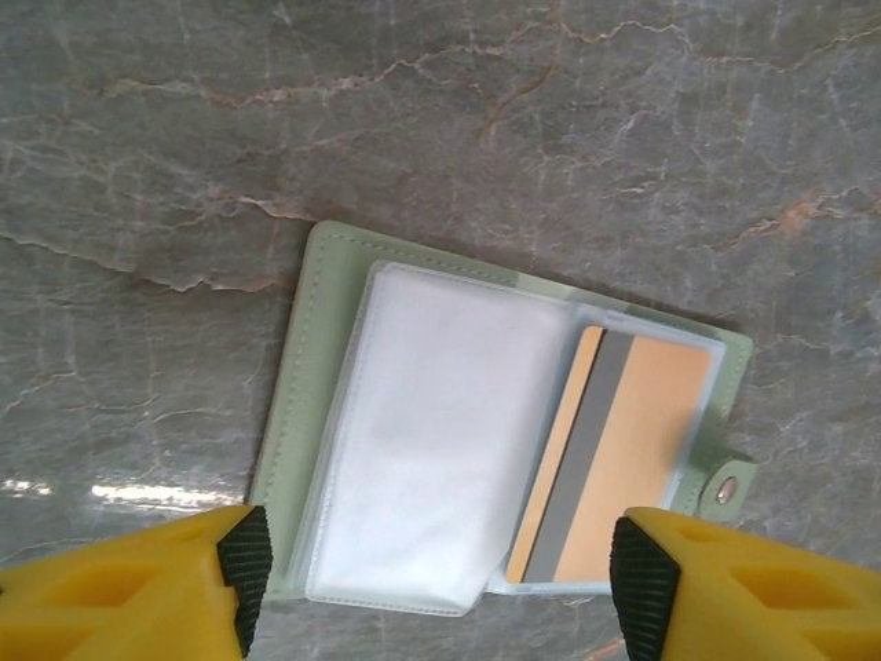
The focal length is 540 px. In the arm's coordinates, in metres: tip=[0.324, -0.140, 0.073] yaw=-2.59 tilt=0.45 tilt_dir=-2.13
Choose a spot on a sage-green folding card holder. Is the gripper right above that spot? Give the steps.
Sage-green folding card holder: at (324, 317)
Spot straight below the gripper: (355, 409)
Gap right in the image ≈ -0.006 m
Gap up in the image ≈ 0.026 m
Image right, in the arm's axes = (cos(yaw), sin(yaw)) = (cos(-2.59), sin(-2.59)) = (-0.852, -0.524)
Image up, in the arm's axes = (-sin(yaw), cos(yaw)) = (0.524, -0.852)
Move = gap right × image right + gap up × image up = -0.006 × (-0.852, -0.524) + 0.026 × (0.524, -0.852) = (0.019, -0.019) m
Goal = tip + move = (0.324, -0.140) + (0.019, -0.019) = (0.343, -0.159) m
Length of the move = √(0.019² + (-0.019)²) = 0.027 m
Lined up (within 0.02 m)? 0.027 ≥ 0.02, so no
